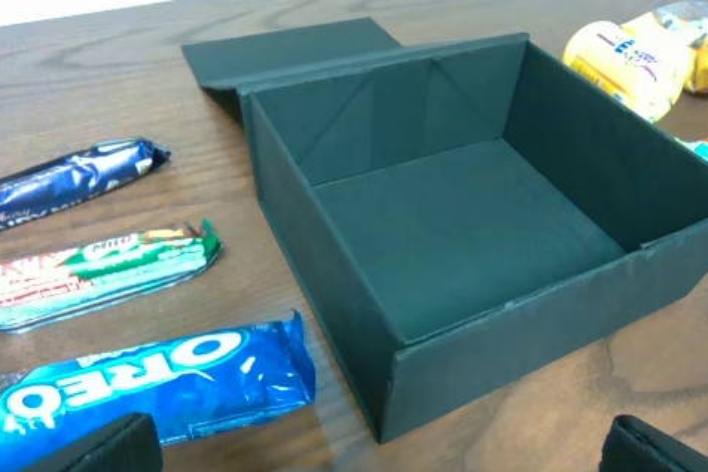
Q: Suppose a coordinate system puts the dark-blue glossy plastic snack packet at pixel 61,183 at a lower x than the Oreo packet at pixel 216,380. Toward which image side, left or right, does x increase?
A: right
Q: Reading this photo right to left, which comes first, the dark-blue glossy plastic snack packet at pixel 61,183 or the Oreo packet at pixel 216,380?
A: the Oreo packet
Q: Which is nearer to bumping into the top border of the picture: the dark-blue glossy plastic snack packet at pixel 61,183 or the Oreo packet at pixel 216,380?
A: the dark-blue glossy plastic snack packet
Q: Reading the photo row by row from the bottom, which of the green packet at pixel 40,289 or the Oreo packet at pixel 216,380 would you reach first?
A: the Oreo packet
